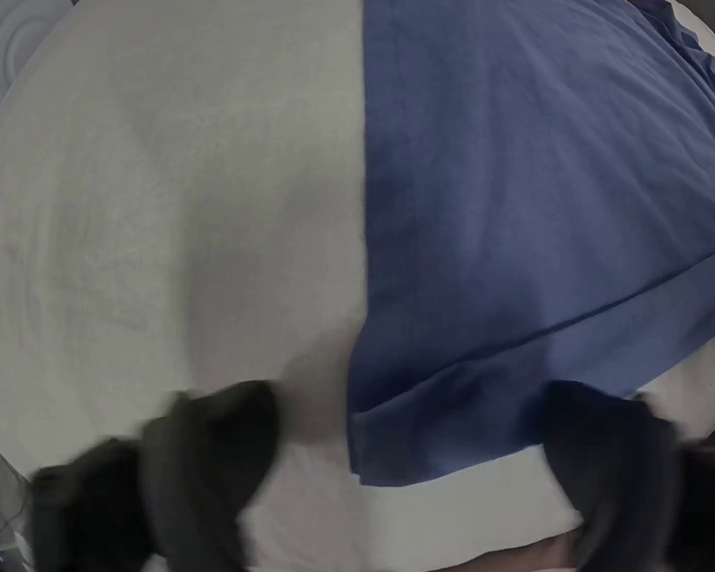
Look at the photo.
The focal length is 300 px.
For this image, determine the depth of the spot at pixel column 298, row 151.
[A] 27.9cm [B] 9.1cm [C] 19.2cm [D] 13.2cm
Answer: [D] 13.2cm
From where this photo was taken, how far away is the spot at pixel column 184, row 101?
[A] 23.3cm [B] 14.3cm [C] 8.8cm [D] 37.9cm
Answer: [B] 14.3cm
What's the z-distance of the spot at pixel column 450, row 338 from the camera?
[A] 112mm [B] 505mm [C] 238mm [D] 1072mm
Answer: [A] 112mm
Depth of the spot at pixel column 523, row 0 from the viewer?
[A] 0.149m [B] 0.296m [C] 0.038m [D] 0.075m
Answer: [A] 0.149m
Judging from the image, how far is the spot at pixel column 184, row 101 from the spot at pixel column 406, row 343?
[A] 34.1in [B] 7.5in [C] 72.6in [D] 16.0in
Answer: [B] 7.5in
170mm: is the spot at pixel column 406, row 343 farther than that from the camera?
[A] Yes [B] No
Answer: [B] No
